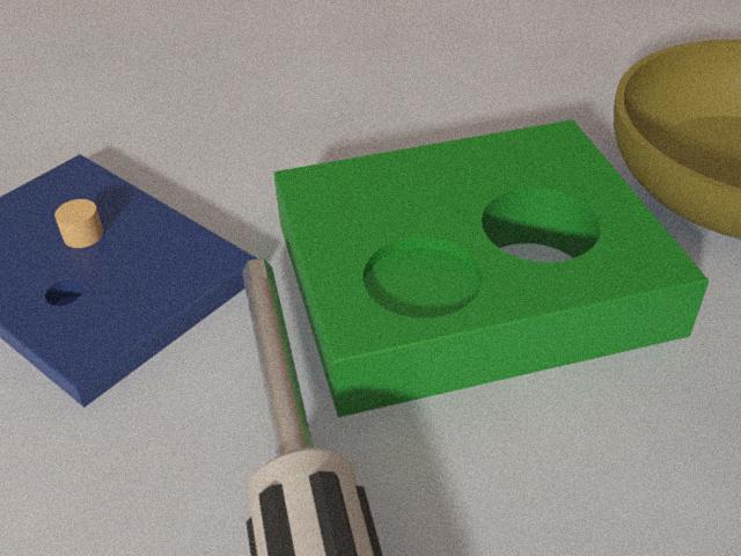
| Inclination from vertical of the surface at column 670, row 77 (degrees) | 16 |
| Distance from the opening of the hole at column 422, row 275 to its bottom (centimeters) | 0.4 |
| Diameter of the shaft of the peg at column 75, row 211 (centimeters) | 1.3 |
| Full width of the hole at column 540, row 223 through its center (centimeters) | 3.6 |
